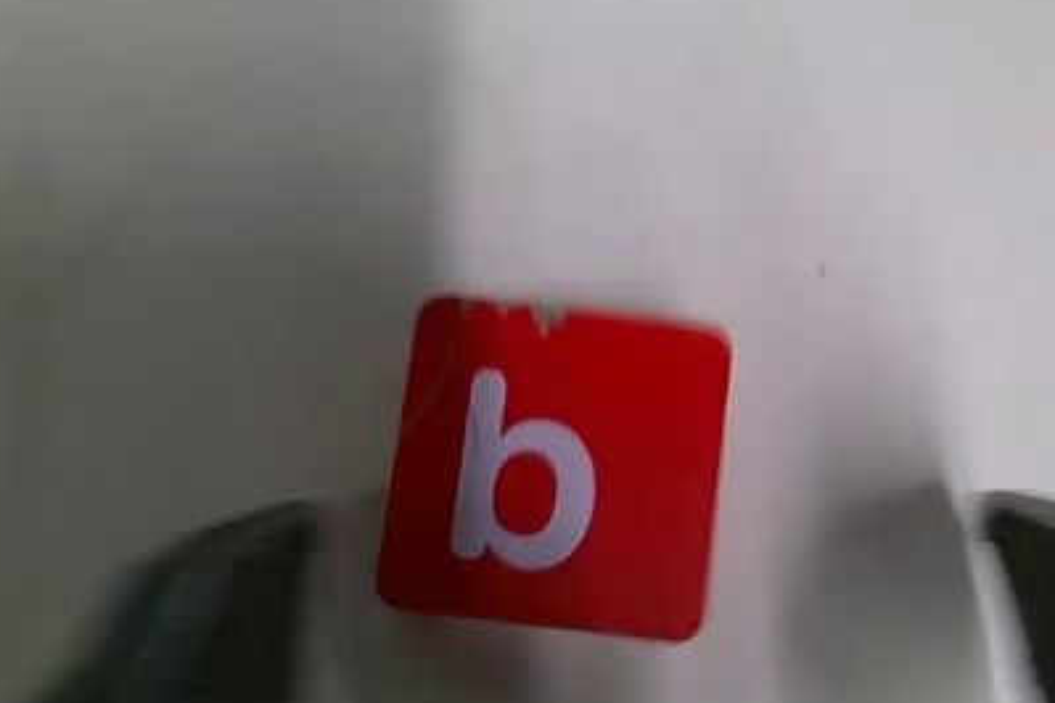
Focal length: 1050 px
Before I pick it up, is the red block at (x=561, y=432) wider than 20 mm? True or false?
true

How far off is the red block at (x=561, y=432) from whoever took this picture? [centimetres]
9.8

